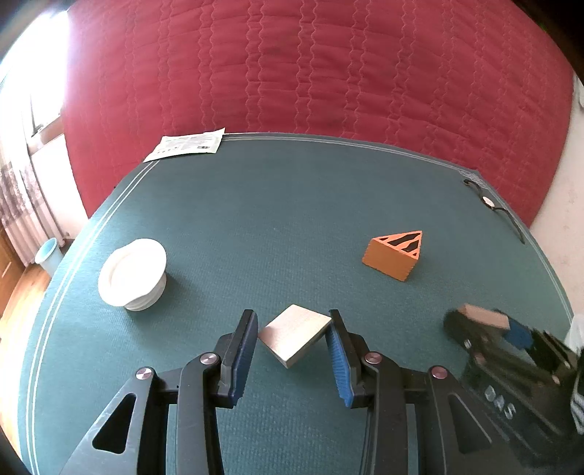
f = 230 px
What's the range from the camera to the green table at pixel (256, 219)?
22.0 centimetres.
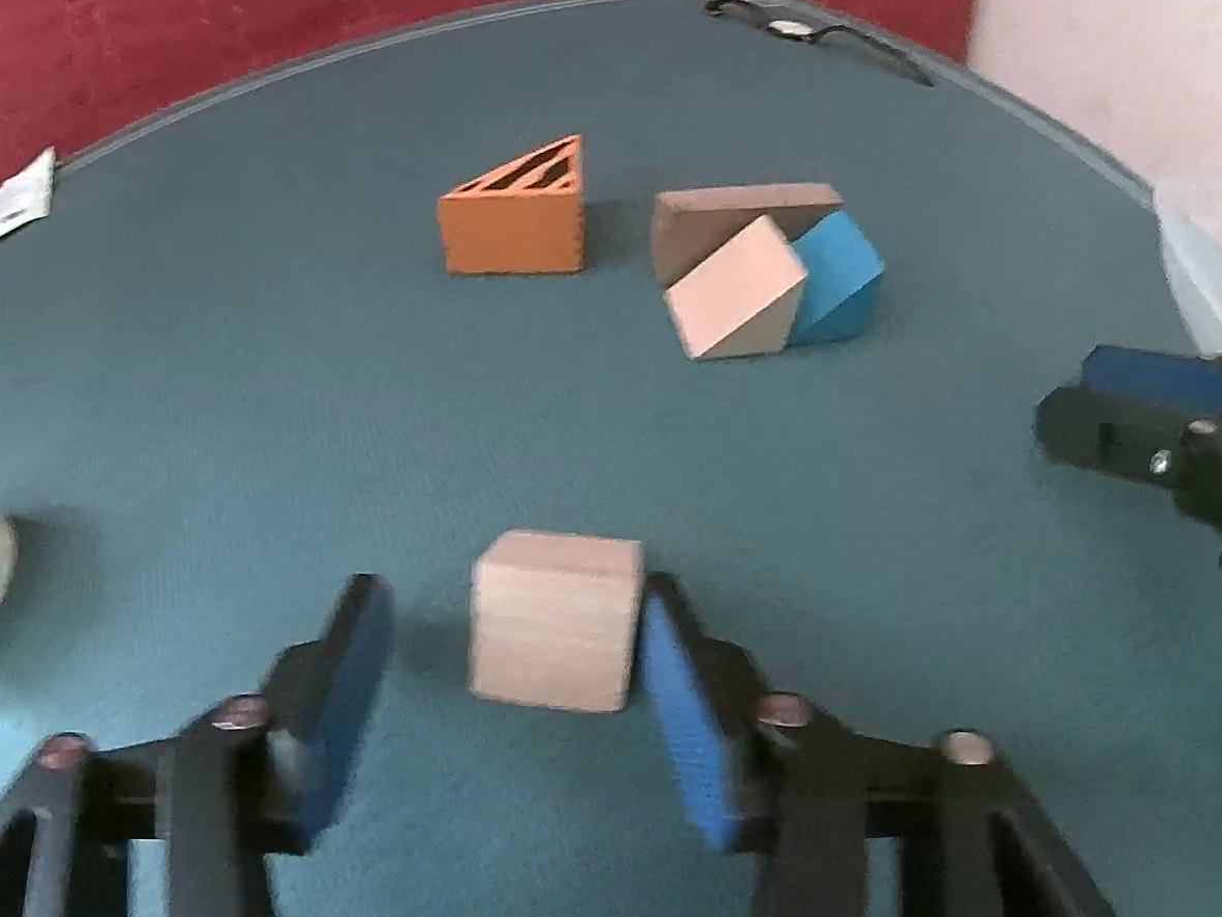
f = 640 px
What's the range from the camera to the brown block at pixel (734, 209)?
17.1 centimetres.
